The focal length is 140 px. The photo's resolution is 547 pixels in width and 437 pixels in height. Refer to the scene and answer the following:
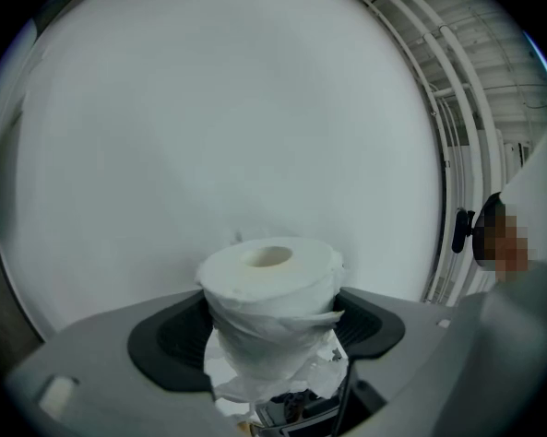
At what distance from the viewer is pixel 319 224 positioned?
0.287 metres

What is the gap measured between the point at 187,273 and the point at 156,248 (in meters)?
0.067

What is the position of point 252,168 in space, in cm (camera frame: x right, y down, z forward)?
(-3.6, -8.5, 22.6)

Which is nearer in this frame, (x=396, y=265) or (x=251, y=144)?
(x=251, y=144)

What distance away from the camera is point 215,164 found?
0.674ft

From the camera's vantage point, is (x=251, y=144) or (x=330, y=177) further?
(x=330, y=177)

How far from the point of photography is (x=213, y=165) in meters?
0.205

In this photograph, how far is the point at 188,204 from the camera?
7.78 inches

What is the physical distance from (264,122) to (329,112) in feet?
0.558

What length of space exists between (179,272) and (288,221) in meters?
0.214

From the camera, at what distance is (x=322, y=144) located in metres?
0.268

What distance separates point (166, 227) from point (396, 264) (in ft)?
2.494

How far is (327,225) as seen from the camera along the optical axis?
0.295 metres

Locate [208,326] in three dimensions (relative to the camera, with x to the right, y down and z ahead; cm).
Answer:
(-4.3, 7.0, 7.1)

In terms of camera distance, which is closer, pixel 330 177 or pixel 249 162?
pixel 249 162

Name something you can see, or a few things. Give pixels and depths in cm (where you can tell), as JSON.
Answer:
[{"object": "white wall", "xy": [209, 127], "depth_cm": 19.4}, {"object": "full white toilet paper roll", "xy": [268, 279]}]

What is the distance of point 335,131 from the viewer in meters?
0.276

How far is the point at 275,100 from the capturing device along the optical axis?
0.223 m
